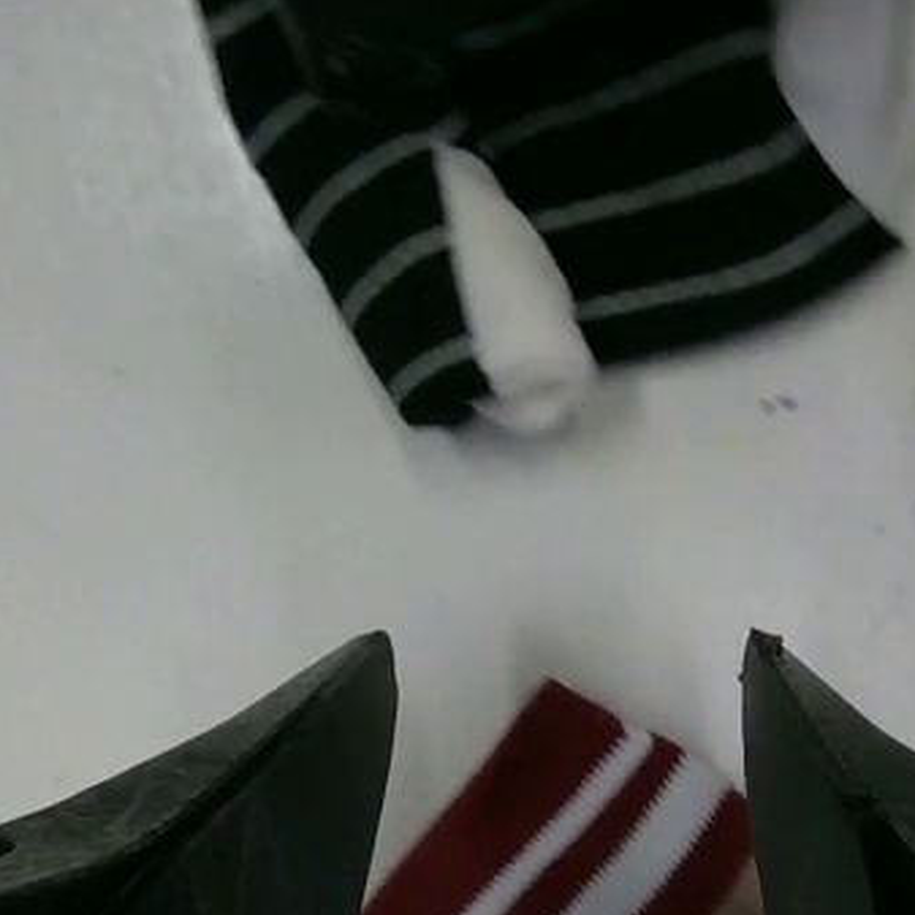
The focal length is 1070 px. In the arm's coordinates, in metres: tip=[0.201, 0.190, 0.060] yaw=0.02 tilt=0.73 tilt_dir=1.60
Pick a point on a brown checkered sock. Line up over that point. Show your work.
Brown checkered sock: at (571, 910)
Going straight down, the gripper lands at: (581, 588)
Error right in the image ~ -0.002 m
Error up in the image ~ -0.062 m
Image right, in the arm's axes = (cos(yaw), sin(yaw)) = (cos(0.02), sin(0.02)) = (1.000, 0.020)
Image up, in the arm's axes = (-sin(yaw), cos(yaw)) = (-0.020, 1.000)
Move = error right * image right + error up * image up = -0.002 * (1.000, 0.020) + (-0.062) * (-0.020, 1.000) = (-0.001, -0.062) m
New position = tip + move = (0.201, 0.190) + (-0.001, -0.062) = (0.200, 0.128) m
Length of the move = sqrt((-0.001)**2 + (-0.062)**2) = 0.062 m
Already lined up (within 0.02 m)? 0.062 >= 0.02, so no
